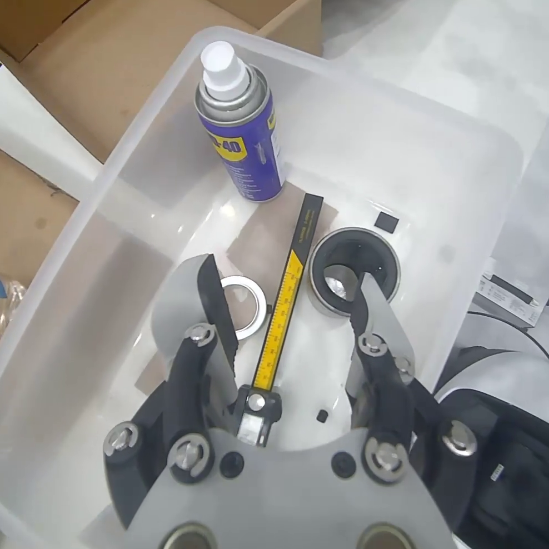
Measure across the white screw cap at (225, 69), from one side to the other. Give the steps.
Real span ≈ 2.1 cm
Edges: (203, 79), (242, 62)
Apparent span = √((242 − 203)² + (79 − 62)²) = 43 px
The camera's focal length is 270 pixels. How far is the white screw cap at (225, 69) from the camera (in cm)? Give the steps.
Distance = focal length × real span / apparent span = 270 × 2.1 / 43 = 13.2 cm
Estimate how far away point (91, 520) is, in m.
0.199
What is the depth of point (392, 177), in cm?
20.2
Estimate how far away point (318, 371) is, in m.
0.204
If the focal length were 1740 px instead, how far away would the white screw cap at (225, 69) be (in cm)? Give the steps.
Distance = focal length × real span / apparent span = 1740 × 2.1 / 43 = 85.0 cm
